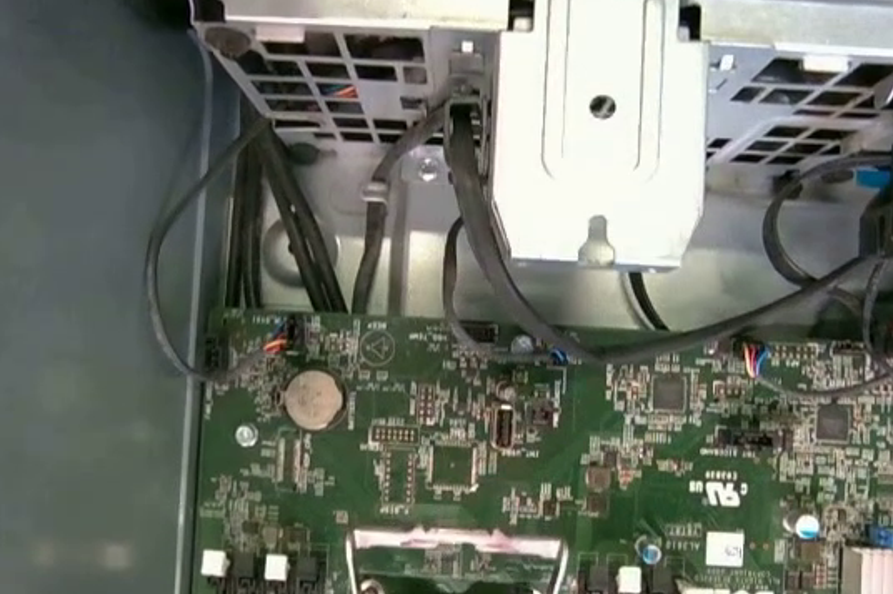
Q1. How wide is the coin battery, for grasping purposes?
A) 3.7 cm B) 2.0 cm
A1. B

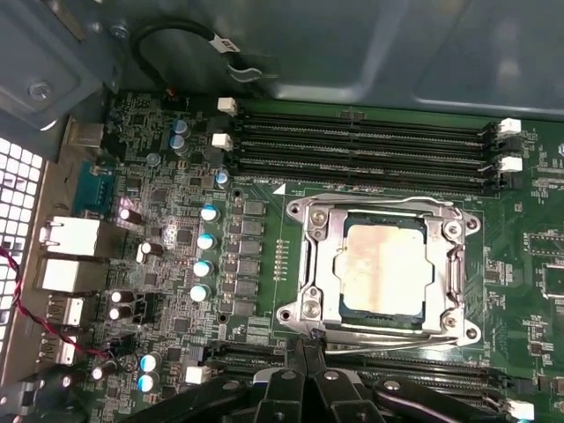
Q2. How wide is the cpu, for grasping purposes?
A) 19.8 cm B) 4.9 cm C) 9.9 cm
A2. B

